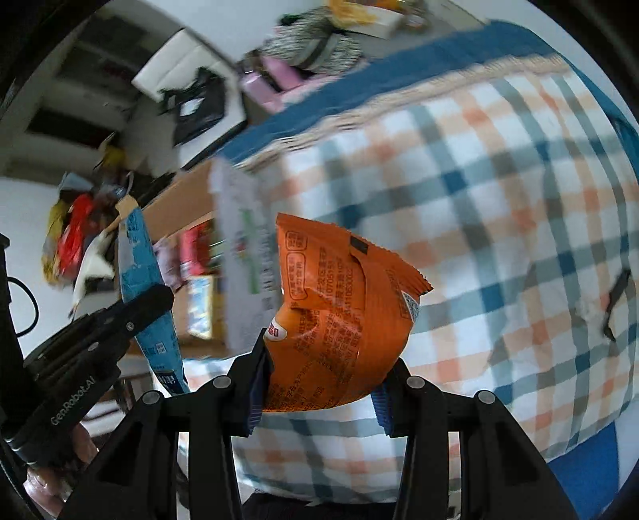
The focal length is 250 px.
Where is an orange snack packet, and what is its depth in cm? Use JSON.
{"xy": [340, 329], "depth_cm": 7.4}
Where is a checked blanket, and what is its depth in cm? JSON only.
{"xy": [493, 174], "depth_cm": 22.2}
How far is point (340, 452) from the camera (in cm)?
29.1
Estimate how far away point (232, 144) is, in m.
0.424
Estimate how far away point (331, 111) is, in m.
0.326
